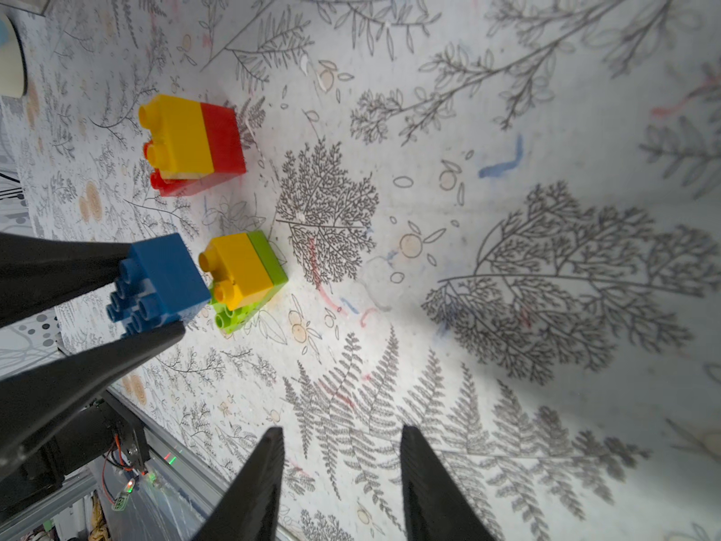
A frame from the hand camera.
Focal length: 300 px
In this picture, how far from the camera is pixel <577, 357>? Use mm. 97 millimetres
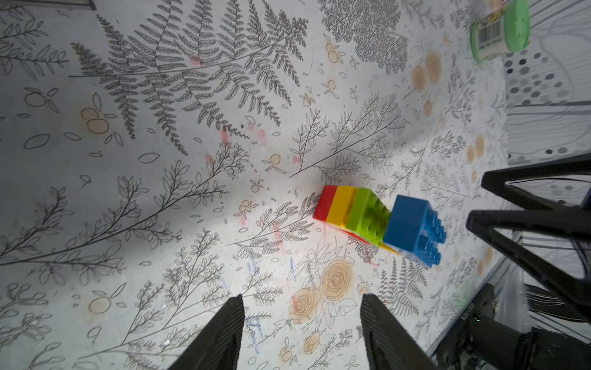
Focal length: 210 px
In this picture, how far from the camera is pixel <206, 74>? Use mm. 140 millimetres
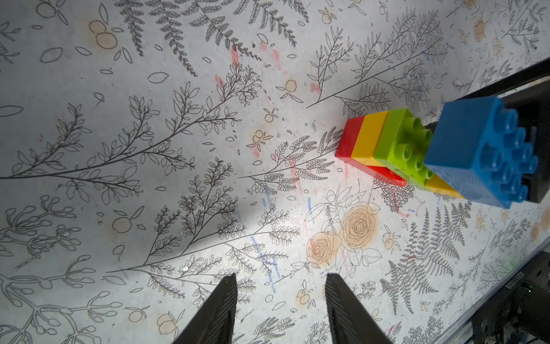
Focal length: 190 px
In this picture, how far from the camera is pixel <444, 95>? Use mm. 199 millimetres
